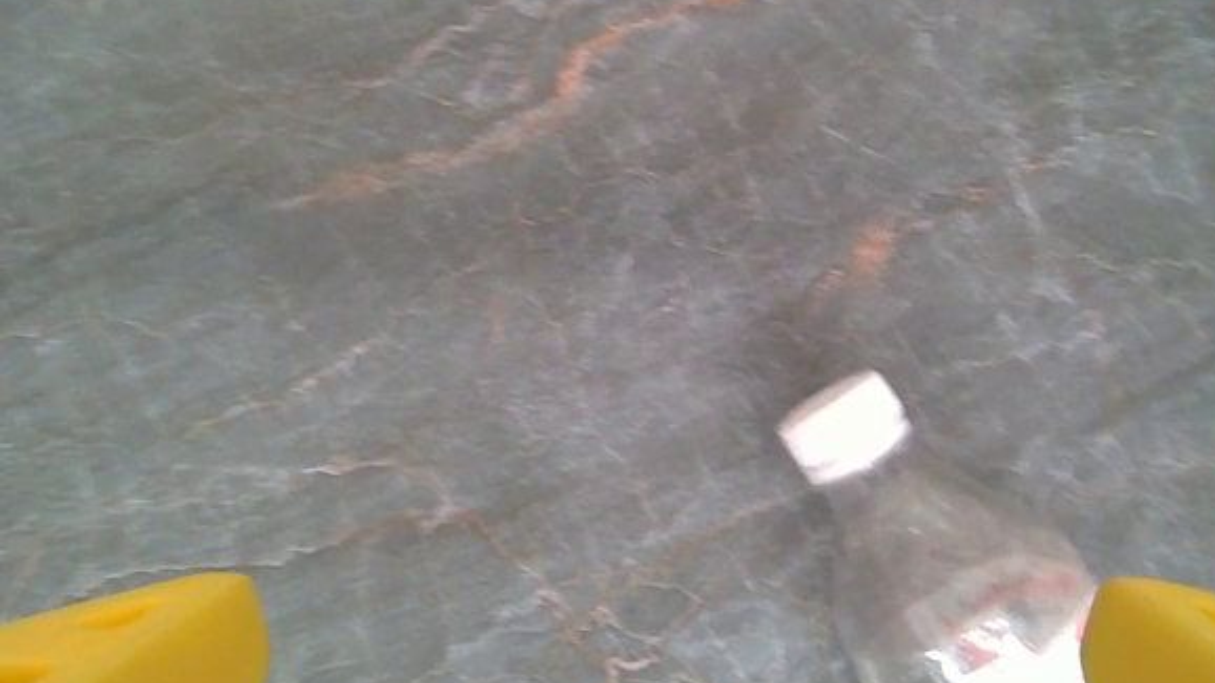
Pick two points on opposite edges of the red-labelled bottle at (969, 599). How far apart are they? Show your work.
Real size ≈ 6.5 cm
Endpoints: (844, 638), (1083, 564)
Size in the image = sqrt((1083 - 844)^2 + (638 - 564)^2) = 250 px
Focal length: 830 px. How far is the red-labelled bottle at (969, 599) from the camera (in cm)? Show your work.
Depth = focal length * real size / size in the image = 830 * 6.5 / 250 = 21.6 cm
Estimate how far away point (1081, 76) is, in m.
0.300
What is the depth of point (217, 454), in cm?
22.8
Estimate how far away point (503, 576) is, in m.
0.235
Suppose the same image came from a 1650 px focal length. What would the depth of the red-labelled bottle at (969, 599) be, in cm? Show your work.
Depth = focal length * real size / size in the image = 1650 * 6.5 / 250 = 42.9 cm
